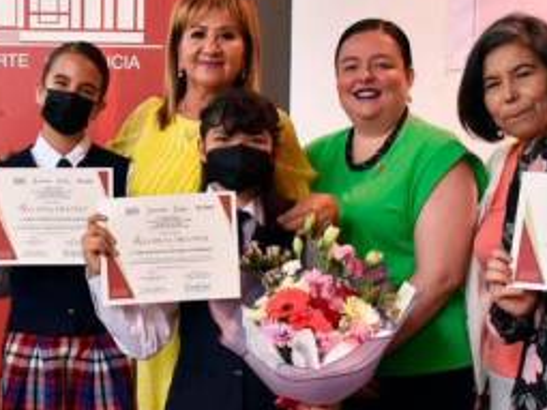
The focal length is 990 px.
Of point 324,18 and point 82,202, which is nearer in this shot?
point 82,202

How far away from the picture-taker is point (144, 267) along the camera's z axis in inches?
85.7

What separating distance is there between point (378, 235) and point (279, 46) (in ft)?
7.61

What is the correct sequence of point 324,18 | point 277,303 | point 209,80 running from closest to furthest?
point 277,303, point 209,80, point 324,18

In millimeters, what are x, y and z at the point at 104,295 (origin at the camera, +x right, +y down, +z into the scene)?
(-383, 203, 2203)

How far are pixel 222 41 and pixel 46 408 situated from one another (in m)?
1.05

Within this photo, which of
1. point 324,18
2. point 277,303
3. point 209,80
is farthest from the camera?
point 324,18

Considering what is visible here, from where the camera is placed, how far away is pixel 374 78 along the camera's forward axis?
2533 mm

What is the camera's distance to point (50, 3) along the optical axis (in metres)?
3.80

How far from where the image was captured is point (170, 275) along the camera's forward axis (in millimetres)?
2168

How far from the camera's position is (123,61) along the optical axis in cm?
386

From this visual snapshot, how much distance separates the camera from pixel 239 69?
2.59 meters

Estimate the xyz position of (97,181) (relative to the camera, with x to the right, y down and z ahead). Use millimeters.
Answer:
(-435, -59, 2414)

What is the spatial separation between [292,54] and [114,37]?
0.71 meters

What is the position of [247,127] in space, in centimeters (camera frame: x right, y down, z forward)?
(-6, -17, 226)

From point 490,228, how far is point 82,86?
112 cm

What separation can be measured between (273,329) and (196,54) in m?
0.84

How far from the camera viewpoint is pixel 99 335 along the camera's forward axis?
8.45 feet

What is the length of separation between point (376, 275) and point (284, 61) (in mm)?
2638

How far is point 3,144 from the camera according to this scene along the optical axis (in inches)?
151

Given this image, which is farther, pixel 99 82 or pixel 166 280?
pixel 99 82

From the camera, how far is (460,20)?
4.03 m

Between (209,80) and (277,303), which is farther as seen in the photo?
(209,80)
